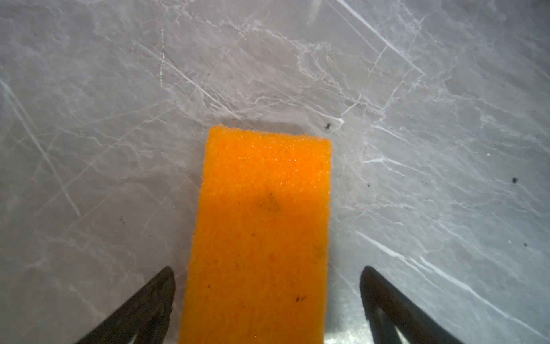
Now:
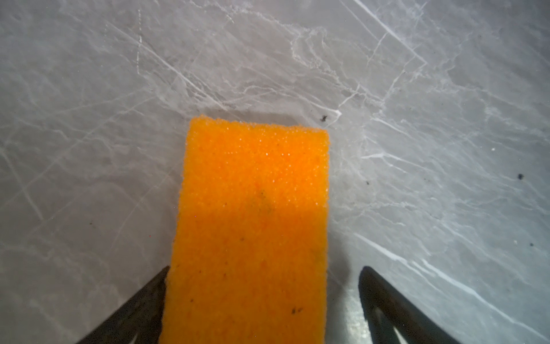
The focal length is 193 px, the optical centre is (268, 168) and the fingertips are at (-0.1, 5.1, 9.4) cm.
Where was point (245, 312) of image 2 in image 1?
[255, 298]
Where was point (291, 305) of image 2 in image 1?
[295, 294]
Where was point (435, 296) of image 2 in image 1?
[432, 291]
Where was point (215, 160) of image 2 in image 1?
[231, 164]
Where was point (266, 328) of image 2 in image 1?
[273, 314]
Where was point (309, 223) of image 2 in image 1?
[312, 222]
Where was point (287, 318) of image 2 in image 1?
[291, 305]
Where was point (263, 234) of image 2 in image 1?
[271, 230]
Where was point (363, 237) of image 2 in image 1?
[364, 235]
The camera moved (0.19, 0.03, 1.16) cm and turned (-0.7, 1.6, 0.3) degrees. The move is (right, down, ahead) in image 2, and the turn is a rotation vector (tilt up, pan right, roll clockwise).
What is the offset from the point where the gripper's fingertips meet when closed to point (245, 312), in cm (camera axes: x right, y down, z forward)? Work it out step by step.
Match in image 1: (255, 298)
Lens distortion: small
With the camera's turn undone = (255, 298) rotated by (0.7, -1.6, -0.3) degrees = (250, 295)
Disparity in y = 295 - 312 = -17 px
Pixels from centre = 295 - 168 = 127 px
Depth = (focal length * move down - pixels from centre * move ahead) / disparity = (193 * 0.03 - 127 * 1.16) / (-17) = (5.79 - 147.32) / (-17) = -141.53 / (-17) = 8.3 cm
Right of the camera ~ -1.0 cm
Down from the camera ~ 5.8 cm
From the fingertips = (right, down, depth) - fingertips = (-1.0, 5.8, 8.3) - (-0.1, 5.1, 9.4) = (-0.9, 0.7, -1.1) cm
Between the fingers? yes
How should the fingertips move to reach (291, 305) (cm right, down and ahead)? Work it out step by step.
Match in image 1: (295, 294)
Lens distortion: small
With the camera's turn undone = (295, 294) rotated by (0.7, -1.6, -0.3) degrees = (290, 290)
Disparity in y = 290 - 305 = -15 px
Pixels from centre = 290 - 168 = 122 px
Depth = (focal length * move down - pixels from centre * move ahead) / disparity = (193 * 0.03 - 122 * 1.16) / (-15) = (5.79 - 141.52) / (-15) = -135.73 / (-15) = 9.0 cm
Right of the camera ~ 1.1 cm
Down from the camera ~ 6.0 cm
From the fingertips = (right, down, depth) - fingertips = (1.1, 6.0, 9.0) - (-0.1, 5.1, 9.4) = (1.2, 0.9, -0.4) cm
Between the fingers? yes
